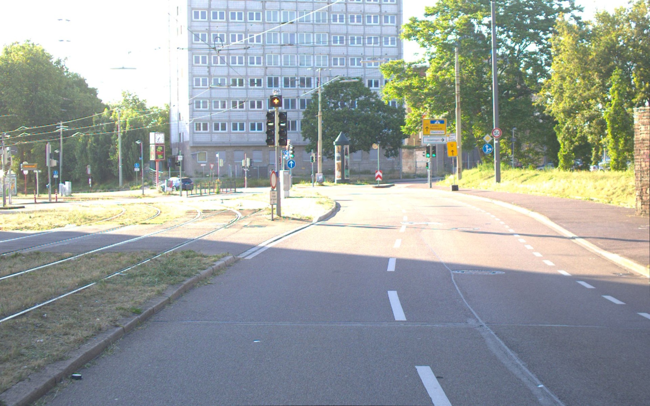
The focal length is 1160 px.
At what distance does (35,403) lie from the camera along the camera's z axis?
7.76 metres

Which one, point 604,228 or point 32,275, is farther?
point 604,228

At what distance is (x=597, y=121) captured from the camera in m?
70.0

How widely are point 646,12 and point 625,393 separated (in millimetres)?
69509

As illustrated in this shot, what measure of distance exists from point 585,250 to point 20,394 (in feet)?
61.7

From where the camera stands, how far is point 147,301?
45.5 ft

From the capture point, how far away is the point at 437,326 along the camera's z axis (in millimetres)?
12735

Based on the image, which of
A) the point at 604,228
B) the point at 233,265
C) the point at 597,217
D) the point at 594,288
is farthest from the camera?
the point at 597,217

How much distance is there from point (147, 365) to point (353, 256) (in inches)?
514

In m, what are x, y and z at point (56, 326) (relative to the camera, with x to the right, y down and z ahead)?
(-2.63, 1.26, 11.48)

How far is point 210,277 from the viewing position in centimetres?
1695

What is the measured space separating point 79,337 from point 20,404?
3069 mm

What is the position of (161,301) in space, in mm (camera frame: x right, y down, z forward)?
(-1932, 1218, 13872)

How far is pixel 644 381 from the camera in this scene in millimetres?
9348

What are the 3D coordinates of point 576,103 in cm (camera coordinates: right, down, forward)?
(1557, -583, 7134)

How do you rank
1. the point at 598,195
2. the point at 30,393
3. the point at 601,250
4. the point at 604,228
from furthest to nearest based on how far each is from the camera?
the point at 598,195 > the point at 604,228 > the point at 601,250 > the point at 30,393

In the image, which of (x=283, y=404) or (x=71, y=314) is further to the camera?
(x=71, y=314)

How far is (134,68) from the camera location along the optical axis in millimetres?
67644

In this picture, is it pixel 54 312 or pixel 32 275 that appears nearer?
pixel 54 312

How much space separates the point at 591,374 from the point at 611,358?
993 mm

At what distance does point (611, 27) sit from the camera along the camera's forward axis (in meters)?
72.0

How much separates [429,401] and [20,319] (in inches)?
212

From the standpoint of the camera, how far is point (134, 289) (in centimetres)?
1524
